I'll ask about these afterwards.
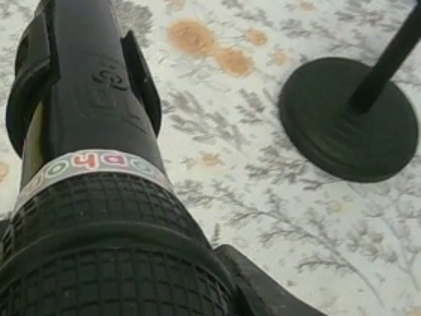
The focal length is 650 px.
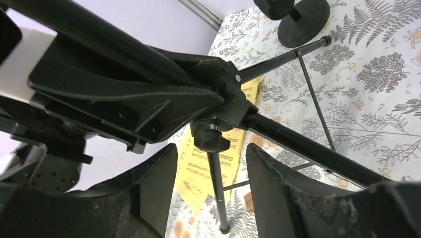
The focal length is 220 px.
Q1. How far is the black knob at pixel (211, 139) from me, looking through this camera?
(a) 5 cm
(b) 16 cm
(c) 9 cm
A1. b

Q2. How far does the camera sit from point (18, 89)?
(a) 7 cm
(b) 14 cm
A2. b

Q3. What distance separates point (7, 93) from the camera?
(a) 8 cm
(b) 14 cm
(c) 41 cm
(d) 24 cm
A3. b

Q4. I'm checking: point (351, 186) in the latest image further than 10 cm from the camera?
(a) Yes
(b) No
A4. a

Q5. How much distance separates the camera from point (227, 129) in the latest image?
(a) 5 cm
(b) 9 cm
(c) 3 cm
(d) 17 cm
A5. d

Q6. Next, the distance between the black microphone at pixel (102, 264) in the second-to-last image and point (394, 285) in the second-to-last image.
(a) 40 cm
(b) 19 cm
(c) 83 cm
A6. a

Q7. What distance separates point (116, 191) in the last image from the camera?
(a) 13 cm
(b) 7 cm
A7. b

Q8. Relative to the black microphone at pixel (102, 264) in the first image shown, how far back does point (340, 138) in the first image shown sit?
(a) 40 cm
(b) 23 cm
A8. a

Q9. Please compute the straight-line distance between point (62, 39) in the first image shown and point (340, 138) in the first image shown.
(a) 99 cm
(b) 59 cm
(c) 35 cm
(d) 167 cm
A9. c

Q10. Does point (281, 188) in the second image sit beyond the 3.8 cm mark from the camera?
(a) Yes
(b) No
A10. a

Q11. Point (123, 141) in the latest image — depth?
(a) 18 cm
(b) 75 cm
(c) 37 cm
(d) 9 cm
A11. a

